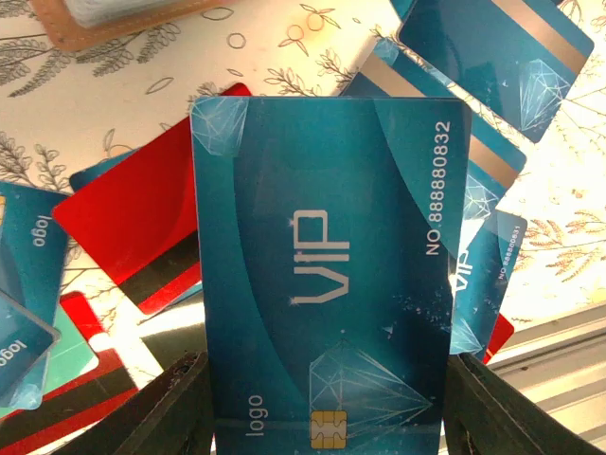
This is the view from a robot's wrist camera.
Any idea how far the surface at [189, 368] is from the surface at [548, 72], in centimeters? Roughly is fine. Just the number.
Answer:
19
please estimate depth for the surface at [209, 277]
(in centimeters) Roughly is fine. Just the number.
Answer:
9
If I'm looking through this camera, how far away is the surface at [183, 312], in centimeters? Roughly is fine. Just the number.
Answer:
17
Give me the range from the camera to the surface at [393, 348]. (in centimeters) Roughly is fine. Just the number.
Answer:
9
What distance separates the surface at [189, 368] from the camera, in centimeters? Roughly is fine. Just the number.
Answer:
8
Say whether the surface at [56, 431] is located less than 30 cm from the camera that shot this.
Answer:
Yes.
